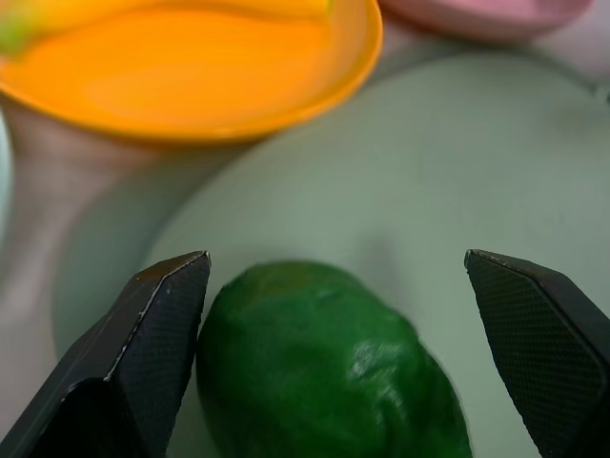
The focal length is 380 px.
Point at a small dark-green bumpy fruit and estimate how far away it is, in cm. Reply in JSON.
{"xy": [324, 373], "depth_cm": 7.1}
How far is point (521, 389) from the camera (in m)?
0.077
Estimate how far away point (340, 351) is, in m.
0.074
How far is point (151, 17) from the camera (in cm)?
18.9
